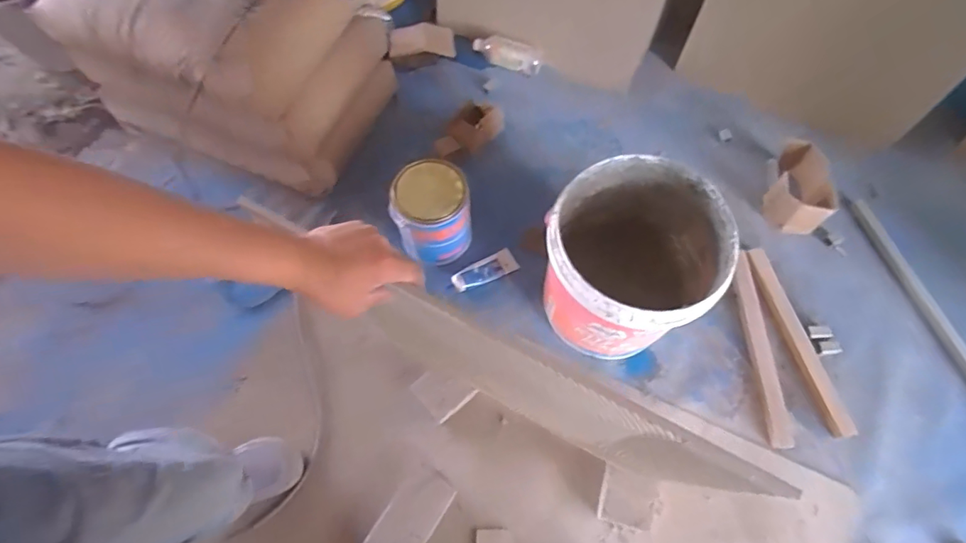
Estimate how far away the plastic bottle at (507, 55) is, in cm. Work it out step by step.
Edge pixels: (472, 43), (541, 63)
Physical span: about 20.4 cm
Span in the image = sqrt((541 - 472)^2 + (63 - 43)^2) = 72 px
Focal length: about 520 px
Distance = focal length * physical span / span in the image = 520 * 20.4 / 72 = 147.3 cm
